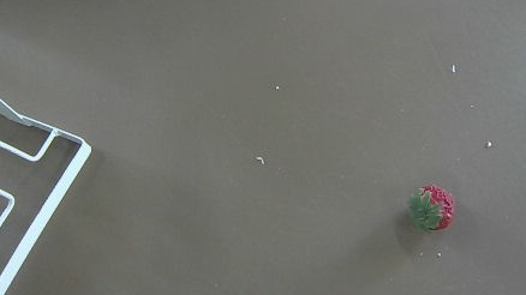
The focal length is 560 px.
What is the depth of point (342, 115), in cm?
44.3
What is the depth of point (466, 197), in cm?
41.7
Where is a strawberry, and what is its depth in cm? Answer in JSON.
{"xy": [432, 205], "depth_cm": 38.3}
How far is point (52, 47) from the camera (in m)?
0.46
